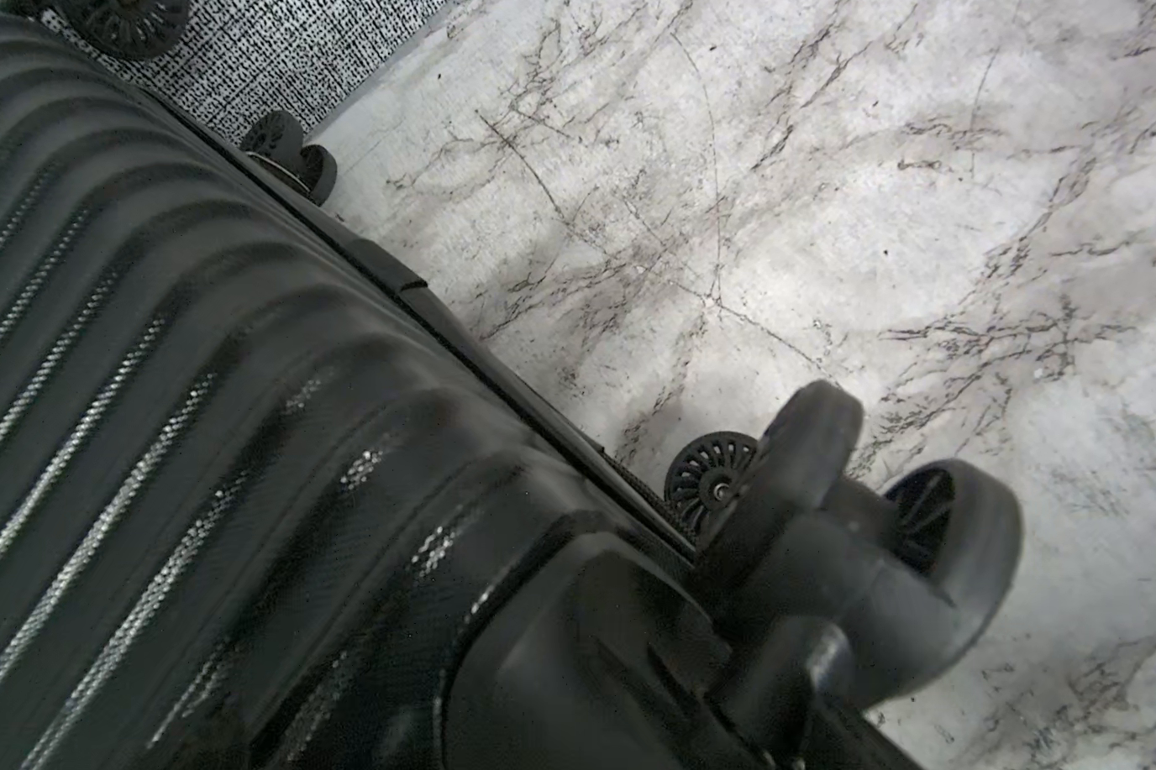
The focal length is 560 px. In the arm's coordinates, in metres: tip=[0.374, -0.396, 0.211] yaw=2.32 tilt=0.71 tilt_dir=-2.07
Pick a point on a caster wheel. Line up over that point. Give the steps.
Caster wheel: at (317, 174)
Where the gripper would land: (507, 716)
Offset right in the image ≈ -0.167 m
Offset up in the image ≈ 0.228 m
Image right, in the arm's axes = (cos(yaw), sin(yaw)) = (cos(2.32), sin(2.32)) = (-0.681, 0.732)
Image up, in the arm's axes = (-sin(yaw), cos(yaw)) = (-0.732, -0.681)
Move = offset right × image right + offset up × image up = -0.167 × (-0.681, 0.732) + 0.228 × (-0.732, -0.681) = (-0.053, -0.278) m
New position = tip + move = (0.374, -0.396) + (-0.053, -0.278) = (0.321, -0.674) m
Length of the move = √((-0.053)² + (-0.278)²) = 0.283 m
Already lined up (within 0.02 m)? 0.283 ≥ 0.02, so no
